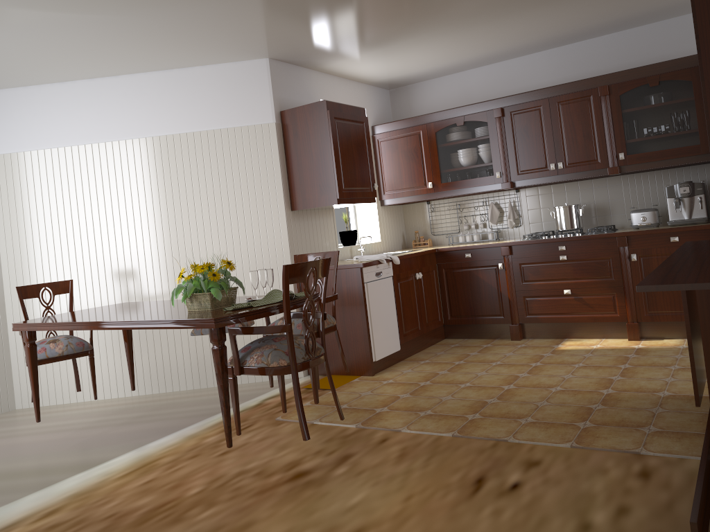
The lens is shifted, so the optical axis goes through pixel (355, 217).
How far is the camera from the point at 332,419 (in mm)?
3469

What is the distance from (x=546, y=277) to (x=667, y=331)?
3.06 feet

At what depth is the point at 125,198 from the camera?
4.69 m

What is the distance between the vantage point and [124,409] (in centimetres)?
427

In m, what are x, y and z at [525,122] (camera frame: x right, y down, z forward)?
(1.42, -0.78, 5.08)

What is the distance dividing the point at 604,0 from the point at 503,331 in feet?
8.78

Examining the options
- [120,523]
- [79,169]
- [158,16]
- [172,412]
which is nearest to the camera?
[120,523]

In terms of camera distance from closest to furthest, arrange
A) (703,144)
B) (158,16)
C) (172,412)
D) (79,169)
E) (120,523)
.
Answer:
1. (120,523)
2. (158,16)
3. (172,412)
4. (703,144)
5. (79,169)

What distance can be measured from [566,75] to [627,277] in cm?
185

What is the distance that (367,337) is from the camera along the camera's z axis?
4.38m

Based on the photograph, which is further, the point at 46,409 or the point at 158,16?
the point at 46,409

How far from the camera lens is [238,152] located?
4680mm

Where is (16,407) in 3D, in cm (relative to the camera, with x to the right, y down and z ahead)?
(-257, 145, 466)

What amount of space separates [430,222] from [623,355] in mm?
2367

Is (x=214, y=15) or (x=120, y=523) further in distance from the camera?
(x=214, y=15)

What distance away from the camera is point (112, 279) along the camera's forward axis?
467 cm

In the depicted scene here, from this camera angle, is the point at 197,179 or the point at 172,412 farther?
the point at 197,179

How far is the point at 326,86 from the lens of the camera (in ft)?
17.5

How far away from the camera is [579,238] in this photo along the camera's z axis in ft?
15.5

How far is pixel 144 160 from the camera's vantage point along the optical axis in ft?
15.4

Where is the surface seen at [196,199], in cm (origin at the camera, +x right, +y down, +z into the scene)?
(-121, -13, 468)

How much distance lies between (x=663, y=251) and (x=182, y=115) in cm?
372

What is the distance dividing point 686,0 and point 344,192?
2856mm
